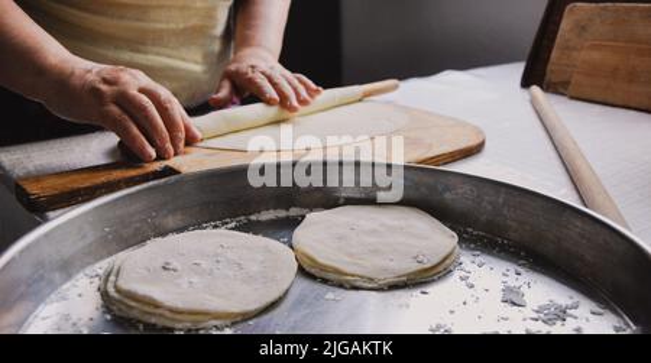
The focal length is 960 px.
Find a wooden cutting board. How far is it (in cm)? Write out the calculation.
Location: (116, 177)
Opposite edges: (16, 190), (481, 133)
Apparent size = sqrt((481 - 16)**2 + (190 - 133)**2) = 468 px
Actual size ~ 52.0 cm
Depth = focal length * actual size / apparent size = 960 * 52.0 / 468 = 106.7 cm
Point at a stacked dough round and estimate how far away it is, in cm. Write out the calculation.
Location: (198, 278)
Opposite edges: (101, 289), (295, 268)
Apparent size = sqrt((295 - 101)**2 + (289 - 268)**2) = 195 px
Actual size ~ 17.2 cm
Depth = focal length * actual size / apparent size = 960 * 17.2 / 195 = 84.7 cm
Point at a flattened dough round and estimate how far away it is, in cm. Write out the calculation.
Location: (321, 127)
Opposite edges: (198, 145), (407, 116)
Apparent size = sqrt((407 - 198)**2 + (145 - 116)**2) = 211 px
Actual size ~ 27.1 cm
Depth = focal length * actual size / apparent size = 960 * 27.1 / 211 = 123.3 cm
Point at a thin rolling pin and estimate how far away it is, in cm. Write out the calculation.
Location: (281, 114)
Opposite edges: (197, 127), (398, 84)
Apparent size = sqrt((398 - 197)**2 + (127 - 84)**2) = 206 px
Actual size ~ 25.8 cm
Depth = focal length * actual size / apparent size = 960 * 25.8 / 206 = 120.2 cm
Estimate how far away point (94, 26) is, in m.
1.223
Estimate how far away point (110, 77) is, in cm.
106.4
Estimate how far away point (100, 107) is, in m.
1.058
